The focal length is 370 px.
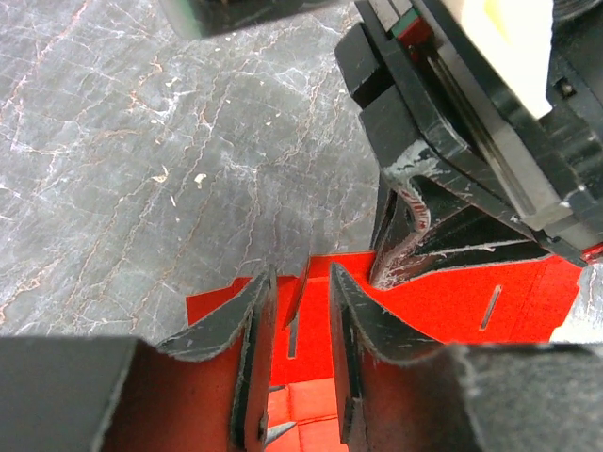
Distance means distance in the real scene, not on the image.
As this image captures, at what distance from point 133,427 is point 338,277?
10.1 cm

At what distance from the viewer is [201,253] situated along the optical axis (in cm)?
23.1

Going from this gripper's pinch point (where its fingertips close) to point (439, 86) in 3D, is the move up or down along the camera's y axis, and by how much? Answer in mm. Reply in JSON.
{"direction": "up", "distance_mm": 50}

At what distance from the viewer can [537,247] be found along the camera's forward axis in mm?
140

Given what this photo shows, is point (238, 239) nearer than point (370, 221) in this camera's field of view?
Yes

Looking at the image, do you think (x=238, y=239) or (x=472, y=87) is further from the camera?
(x=238, y=239)

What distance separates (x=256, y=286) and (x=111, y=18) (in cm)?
25.7

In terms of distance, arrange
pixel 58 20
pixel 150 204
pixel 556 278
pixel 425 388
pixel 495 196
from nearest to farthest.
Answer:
pixel 425 388 < pixel 495 196 < pixel 556 278 < pixel 150 204 < pixel 58 20

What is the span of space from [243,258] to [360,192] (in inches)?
3.76

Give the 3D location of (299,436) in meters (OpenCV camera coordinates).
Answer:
(-0.005, 0.121, 0.212)

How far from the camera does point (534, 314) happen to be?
19.7 centimetres

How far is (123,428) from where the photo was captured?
0.095ft

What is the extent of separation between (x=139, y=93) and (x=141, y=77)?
13mm

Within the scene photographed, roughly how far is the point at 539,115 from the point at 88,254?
0.231 m

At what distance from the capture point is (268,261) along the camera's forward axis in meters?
0.238

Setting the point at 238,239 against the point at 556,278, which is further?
the point at 238,239

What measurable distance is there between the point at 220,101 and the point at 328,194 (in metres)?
0.102

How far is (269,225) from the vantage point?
0.245m

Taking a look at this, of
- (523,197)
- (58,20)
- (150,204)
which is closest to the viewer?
(523,197)

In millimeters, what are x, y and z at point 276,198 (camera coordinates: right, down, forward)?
(-21, -19, 252)

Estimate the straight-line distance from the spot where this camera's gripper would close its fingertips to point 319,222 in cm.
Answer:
10.7

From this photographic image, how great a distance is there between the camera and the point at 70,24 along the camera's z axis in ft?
0.842

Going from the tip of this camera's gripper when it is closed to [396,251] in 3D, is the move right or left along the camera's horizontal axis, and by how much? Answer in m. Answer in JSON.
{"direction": "right", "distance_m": 0.036}

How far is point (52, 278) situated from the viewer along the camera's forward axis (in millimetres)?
210

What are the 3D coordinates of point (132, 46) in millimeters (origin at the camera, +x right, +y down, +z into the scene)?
(-125, -129, 262)

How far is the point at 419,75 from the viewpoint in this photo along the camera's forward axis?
7.9 cm

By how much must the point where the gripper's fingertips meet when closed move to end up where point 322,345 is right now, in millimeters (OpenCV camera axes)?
(10, 36, 23)
